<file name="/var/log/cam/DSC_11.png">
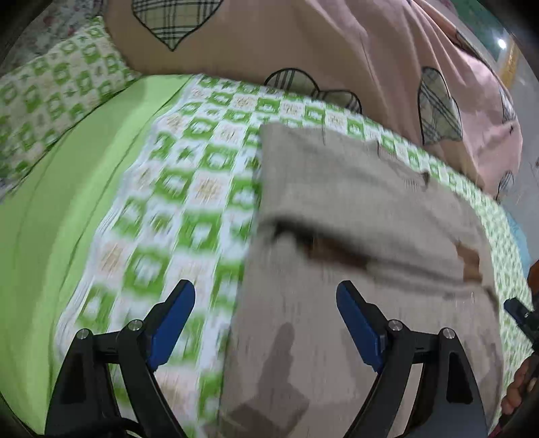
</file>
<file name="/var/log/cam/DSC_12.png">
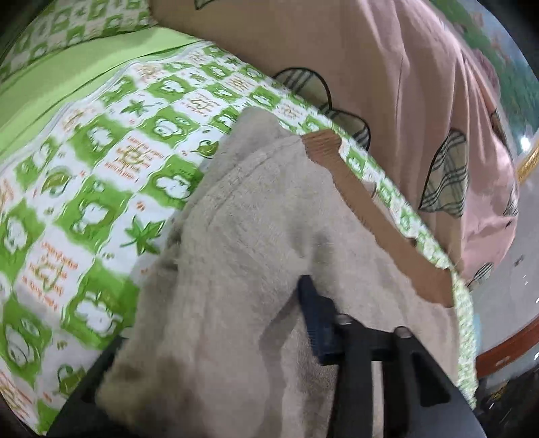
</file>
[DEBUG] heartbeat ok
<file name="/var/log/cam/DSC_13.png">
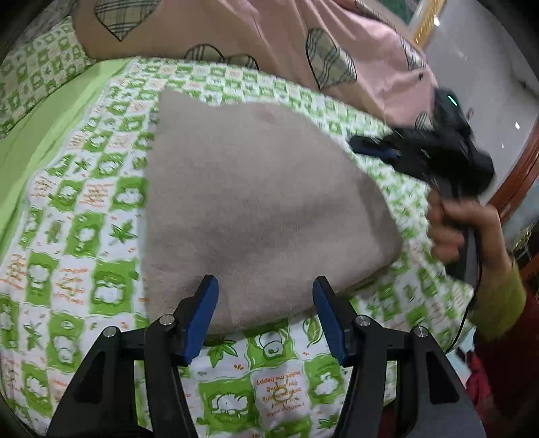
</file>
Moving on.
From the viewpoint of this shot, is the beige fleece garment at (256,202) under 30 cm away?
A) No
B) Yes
B
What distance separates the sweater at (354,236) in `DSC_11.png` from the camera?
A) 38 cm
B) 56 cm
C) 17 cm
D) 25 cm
C
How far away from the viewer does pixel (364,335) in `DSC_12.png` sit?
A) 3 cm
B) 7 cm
B
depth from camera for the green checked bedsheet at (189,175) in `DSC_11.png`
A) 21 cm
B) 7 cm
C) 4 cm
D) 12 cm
A
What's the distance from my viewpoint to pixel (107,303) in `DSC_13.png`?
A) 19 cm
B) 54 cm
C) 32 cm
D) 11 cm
D
